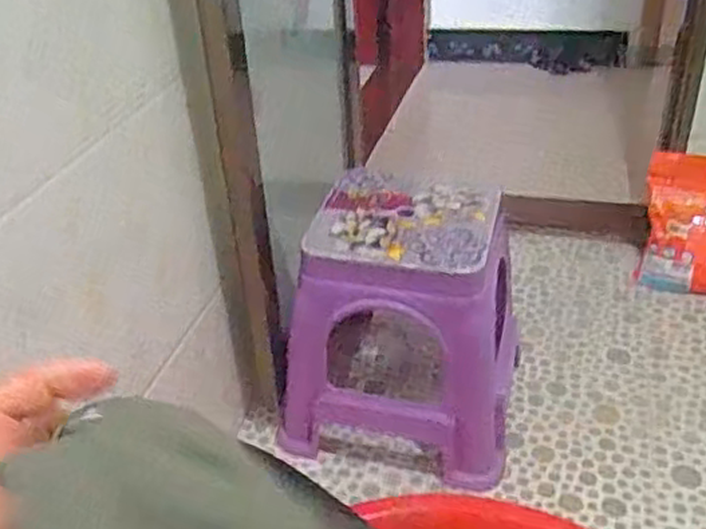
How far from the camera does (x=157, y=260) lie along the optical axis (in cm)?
85.9

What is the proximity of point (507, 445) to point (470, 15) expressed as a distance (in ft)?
5.00

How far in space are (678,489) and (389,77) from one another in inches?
64.29

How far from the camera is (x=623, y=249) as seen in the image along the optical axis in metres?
1.48

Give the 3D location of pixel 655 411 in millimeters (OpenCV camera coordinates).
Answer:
(455, 222, 1153)

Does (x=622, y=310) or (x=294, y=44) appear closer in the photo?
(x=294, y=44)

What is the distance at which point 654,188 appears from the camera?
54.28 inches

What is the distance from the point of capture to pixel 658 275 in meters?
1.39

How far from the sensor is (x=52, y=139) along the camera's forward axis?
0.68 metres

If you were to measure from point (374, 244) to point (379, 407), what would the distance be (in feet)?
0.96

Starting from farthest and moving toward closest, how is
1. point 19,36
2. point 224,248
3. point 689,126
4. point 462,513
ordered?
point 689,126 > point 224,248 > point 462,513 > point 19,36

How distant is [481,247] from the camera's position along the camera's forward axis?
0.95 meters

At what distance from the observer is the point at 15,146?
0.63m

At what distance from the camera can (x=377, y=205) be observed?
41.05 inches

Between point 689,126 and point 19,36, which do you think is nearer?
point 19,36

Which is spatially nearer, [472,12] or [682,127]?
[682,127]

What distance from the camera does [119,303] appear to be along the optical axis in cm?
80.8

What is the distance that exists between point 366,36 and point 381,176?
4.436 ft

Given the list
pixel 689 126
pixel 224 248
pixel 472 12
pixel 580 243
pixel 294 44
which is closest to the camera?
pixel 224 248

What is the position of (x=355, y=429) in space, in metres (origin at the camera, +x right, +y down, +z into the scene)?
(0.004, 0.248, 1.136)

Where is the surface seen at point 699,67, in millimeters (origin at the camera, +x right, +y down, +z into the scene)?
(573, -325, 1278)

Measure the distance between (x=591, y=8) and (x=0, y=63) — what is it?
74.16 inches

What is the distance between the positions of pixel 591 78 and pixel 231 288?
154.8 centimetres
